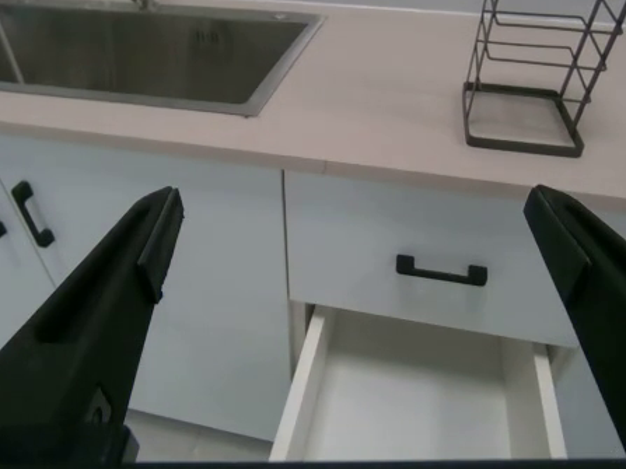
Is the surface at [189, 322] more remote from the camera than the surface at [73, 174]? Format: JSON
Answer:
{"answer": true}
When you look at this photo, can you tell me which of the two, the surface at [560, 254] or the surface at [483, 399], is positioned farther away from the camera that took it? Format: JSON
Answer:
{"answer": "surface at [483, 399]"}
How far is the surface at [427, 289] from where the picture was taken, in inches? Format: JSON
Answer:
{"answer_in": 22.1}
